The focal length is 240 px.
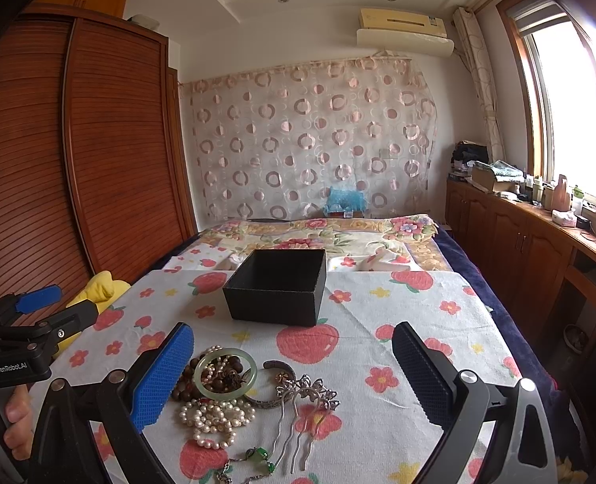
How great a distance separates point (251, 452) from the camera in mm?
150

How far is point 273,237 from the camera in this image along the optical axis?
1.43 m

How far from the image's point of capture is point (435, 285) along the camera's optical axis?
1.195 feet

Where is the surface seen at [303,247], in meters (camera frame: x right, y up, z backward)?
(0.029, -0.029, -1.262)

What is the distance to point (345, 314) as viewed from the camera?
1.083ft

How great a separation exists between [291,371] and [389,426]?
12.1 cm

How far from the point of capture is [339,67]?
171.2 centimetres

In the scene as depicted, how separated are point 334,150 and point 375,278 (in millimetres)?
1842

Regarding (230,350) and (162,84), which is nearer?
(230,350)

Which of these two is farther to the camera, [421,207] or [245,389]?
[421,207]

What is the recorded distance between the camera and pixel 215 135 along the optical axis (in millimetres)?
2081

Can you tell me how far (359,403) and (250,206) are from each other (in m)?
2.23

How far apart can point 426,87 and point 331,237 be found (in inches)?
66.61

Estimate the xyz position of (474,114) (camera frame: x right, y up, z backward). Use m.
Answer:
(1.653, 1.228, -1.615)

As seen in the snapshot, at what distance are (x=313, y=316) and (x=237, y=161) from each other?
212.0 cm

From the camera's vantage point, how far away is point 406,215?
6.832 feet

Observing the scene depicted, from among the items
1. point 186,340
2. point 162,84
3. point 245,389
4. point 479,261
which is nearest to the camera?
point 186,340

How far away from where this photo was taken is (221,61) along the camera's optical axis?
1.81 meters

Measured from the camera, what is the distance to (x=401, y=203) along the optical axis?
6.737ft

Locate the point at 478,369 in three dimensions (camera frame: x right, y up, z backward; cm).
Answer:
(21.1, -14.3, -19.6)

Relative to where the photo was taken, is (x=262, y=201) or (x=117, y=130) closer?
(x=117, y=130)

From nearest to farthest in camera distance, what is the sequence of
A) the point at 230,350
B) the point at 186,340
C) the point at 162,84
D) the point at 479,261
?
1. the point at 186,340
2. the point at 230,350
3. the point at 162,84
4. the point at 479,261

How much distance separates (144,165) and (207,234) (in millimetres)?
576
